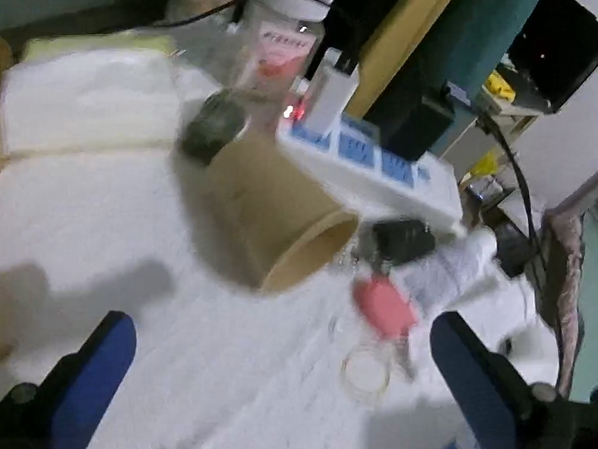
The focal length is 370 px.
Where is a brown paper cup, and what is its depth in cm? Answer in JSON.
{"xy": [290, 227], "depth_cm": 18.5}
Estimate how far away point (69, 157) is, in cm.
22.6
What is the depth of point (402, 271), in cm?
26.9
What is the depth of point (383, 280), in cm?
25.7
